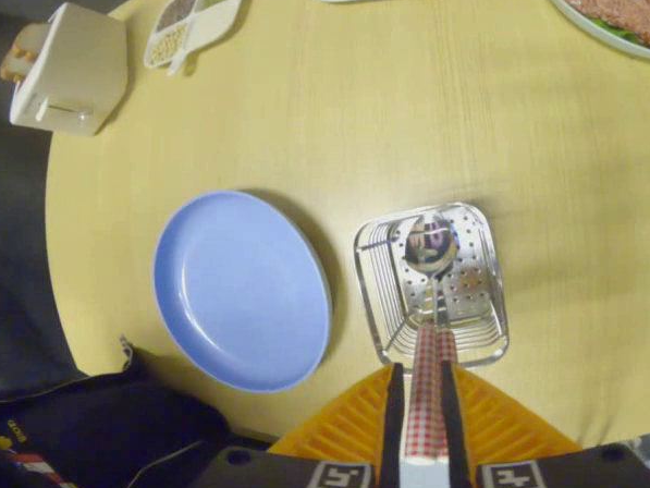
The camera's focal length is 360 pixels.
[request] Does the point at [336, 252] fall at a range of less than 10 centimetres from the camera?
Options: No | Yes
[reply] No
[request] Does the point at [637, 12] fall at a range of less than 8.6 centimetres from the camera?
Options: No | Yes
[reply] No
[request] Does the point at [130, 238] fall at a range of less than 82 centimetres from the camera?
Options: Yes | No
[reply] Yes
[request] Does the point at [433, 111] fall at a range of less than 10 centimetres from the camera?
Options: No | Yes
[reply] No
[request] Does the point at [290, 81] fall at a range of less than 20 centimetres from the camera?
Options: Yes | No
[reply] No
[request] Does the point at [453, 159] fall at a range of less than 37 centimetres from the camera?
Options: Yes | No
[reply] Yes
